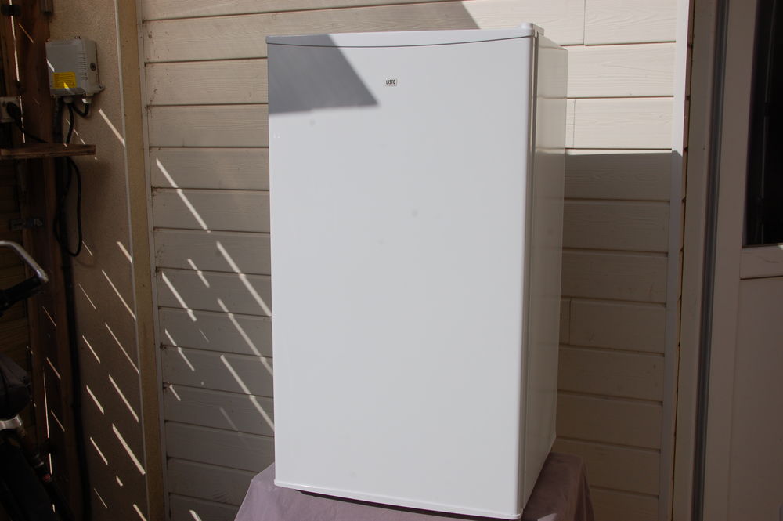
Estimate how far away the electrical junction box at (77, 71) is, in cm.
269.3
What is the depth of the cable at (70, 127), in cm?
273.1
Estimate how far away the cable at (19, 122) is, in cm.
269.7
